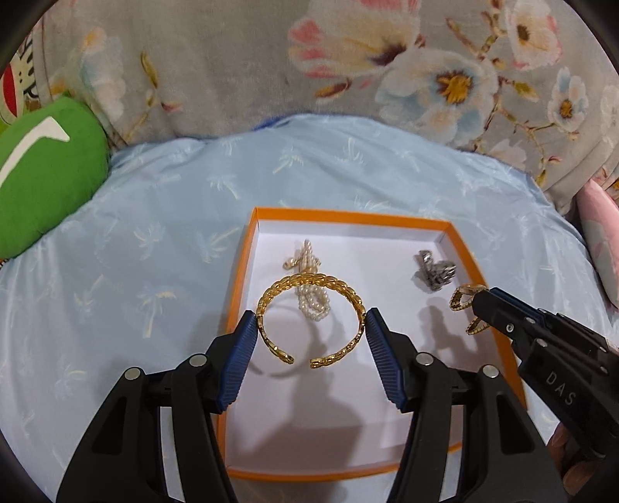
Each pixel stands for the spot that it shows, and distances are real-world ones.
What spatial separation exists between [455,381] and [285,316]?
130 millimetres

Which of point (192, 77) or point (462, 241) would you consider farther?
point (192, 77)

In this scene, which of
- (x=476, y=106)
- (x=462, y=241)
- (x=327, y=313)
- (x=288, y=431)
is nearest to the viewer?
(x=288, y=431)

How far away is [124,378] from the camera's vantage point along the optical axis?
0.05 metres

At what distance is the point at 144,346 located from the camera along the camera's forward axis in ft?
0.45

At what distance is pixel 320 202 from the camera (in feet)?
0.86

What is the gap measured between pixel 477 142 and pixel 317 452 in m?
0.52

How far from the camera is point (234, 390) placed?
0.07m

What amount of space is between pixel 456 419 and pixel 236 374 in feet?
0.52

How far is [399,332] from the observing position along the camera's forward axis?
16.8cm

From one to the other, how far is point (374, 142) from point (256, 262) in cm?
24.0

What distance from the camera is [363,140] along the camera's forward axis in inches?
11.95

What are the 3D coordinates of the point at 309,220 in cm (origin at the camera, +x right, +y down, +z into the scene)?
(0.0, -2.9, 21.9)

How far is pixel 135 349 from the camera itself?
13.3cm

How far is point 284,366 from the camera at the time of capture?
0.14 meters

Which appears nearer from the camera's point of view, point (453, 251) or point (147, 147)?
point (453, 251)

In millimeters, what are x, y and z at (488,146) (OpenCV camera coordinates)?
(358, -209, 343)

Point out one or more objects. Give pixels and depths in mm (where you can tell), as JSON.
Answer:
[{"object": "gold bangle", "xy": [310, 310]}, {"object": "silver watch", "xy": [435, 271], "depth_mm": 189}, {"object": "blue sheet", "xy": [155, 217], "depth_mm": 221}, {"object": "orange box", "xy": [348, 215], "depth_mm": 216}, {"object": "pearl bracelet", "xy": [312, 279]}]
